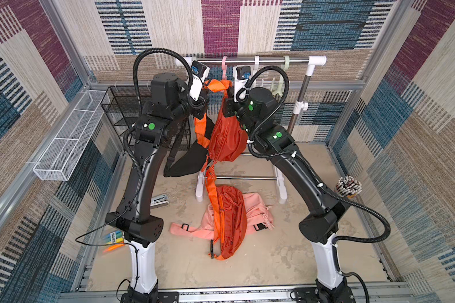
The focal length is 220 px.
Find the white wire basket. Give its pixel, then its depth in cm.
(91, 108), 90.7 cm
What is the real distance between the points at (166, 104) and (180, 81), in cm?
6.3
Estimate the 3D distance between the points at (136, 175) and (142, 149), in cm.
6.0
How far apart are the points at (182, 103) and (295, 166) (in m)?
0.326
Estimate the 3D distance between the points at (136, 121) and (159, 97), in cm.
8.2
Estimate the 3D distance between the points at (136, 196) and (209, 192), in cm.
49.4
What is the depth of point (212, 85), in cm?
63.2
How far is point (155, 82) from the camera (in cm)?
49.7
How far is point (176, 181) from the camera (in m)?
1.075
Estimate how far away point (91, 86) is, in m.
0.934
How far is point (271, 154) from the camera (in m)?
0.548
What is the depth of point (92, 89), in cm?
94.1
